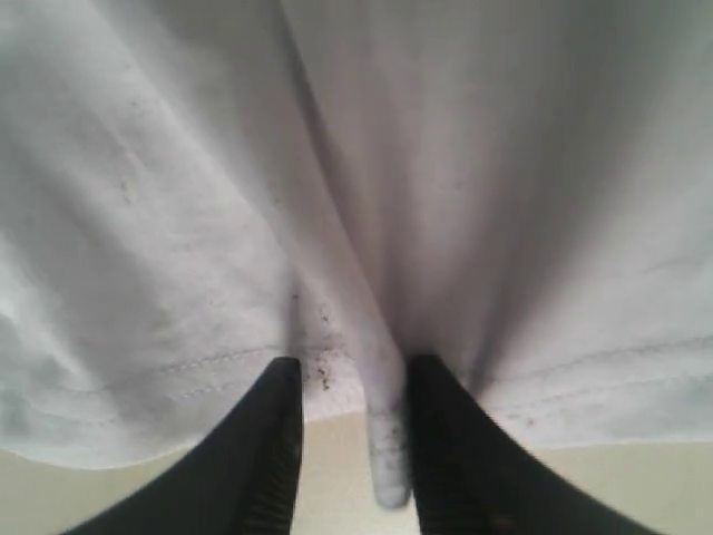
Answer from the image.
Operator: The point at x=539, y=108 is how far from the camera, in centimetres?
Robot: Approximately 10.6 cm.
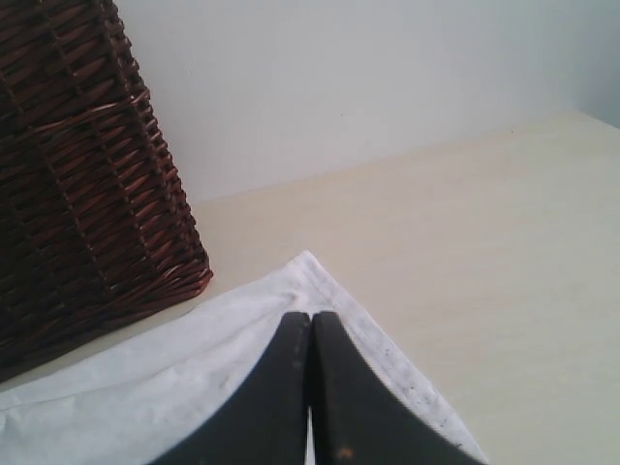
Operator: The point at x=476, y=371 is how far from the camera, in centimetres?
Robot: Approximately 34.3 cm.
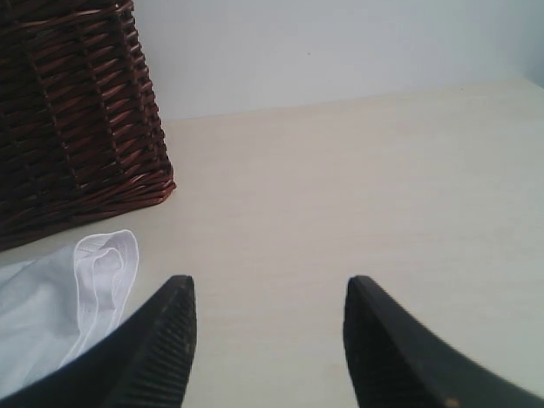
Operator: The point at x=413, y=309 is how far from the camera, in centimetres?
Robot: Approximately 33.6 cm.
